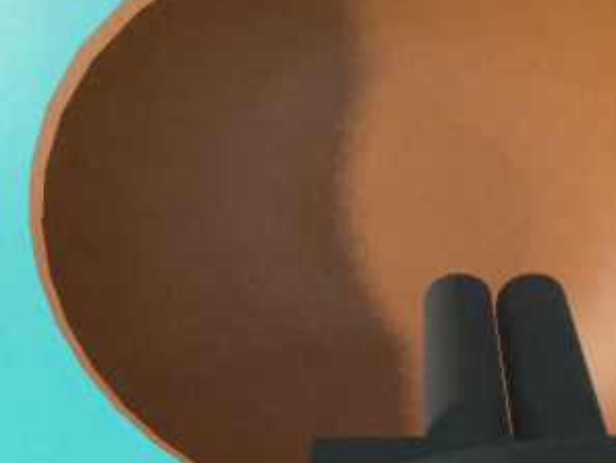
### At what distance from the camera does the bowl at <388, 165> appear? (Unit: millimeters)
170 millimeters

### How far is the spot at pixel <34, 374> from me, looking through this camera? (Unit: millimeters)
253 millimeters

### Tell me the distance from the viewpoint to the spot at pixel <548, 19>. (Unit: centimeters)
12.6 centimeters

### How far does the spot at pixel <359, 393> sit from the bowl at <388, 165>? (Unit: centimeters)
8.1 centimeters

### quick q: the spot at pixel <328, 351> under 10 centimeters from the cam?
No

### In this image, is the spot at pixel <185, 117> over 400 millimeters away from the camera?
No

